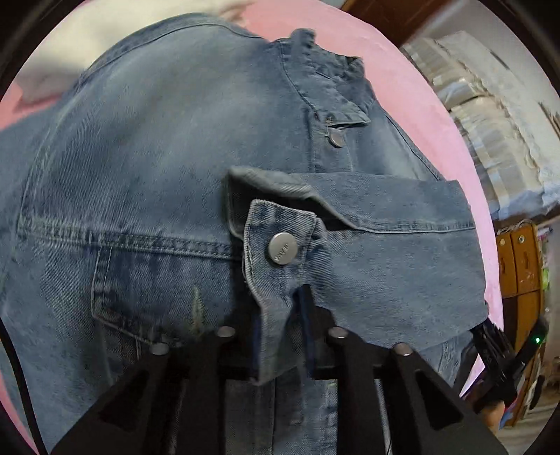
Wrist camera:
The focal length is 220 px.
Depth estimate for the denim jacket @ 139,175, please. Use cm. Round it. Approximately 11 cm.
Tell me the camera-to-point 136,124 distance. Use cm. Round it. Approximately 11 cm.
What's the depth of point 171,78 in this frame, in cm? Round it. Approximately 11 cm.
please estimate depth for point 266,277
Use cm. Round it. Approximately 12 cm.
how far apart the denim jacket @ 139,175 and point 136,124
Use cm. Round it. Approximately 4 cm.
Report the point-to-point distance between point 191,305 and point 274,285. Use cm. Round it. Approximately 5 cm.
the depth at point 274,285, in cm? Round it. Approximately 12 cm.
